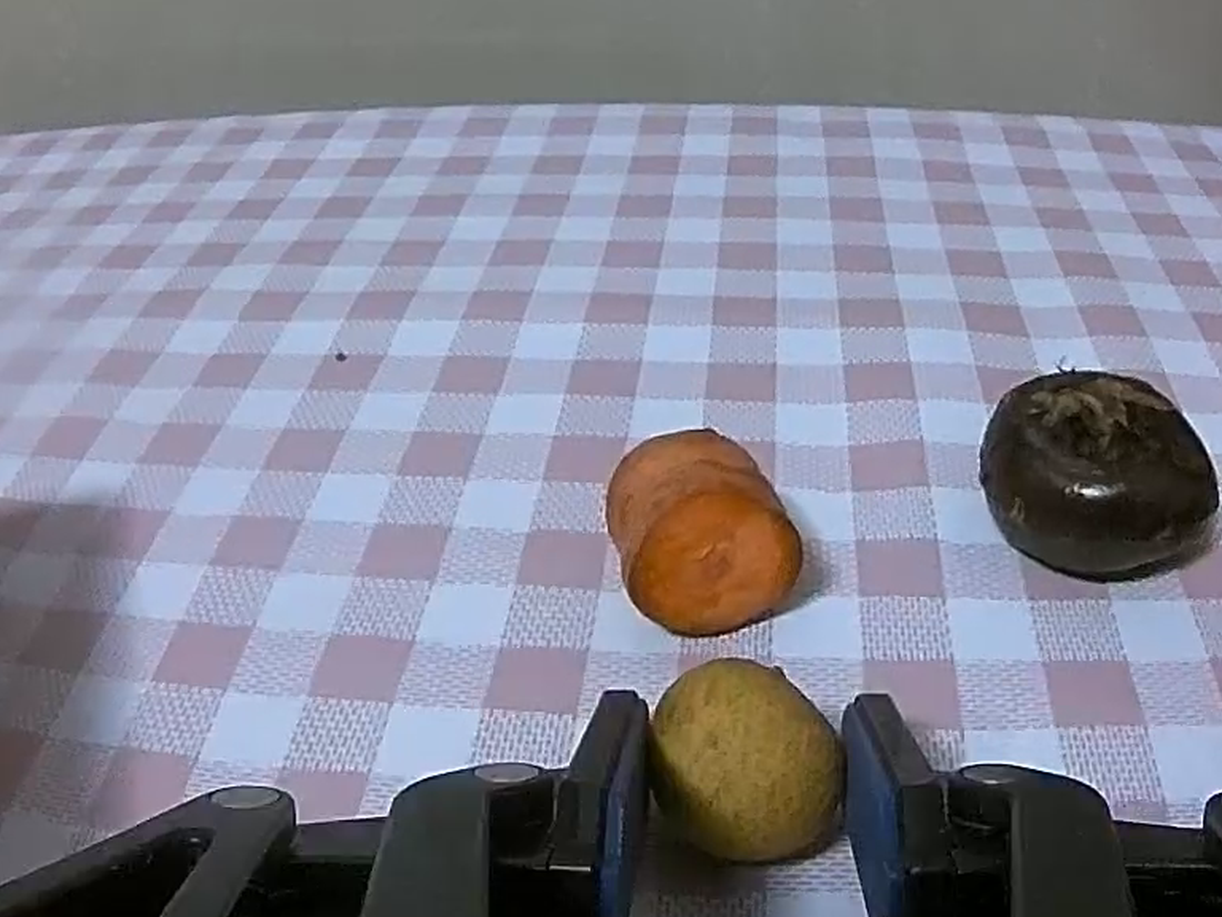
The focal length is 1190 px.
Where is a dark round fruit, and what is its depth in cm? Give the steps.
Position in the image: (1097, 475)
Opposite edges: (1099, 373), (1099, 578)
Size in the image = 578 − 373 = 205 px
Actual size ≈ 3.6 cm
Depth = focal length × actual size ÷ size in the image = 1190 × 3.6 ÷ 205 = 20.9 cm
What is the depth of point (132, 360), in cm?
26.2
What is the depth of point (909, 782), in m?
0.11
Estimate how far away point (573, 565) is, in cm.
20.8
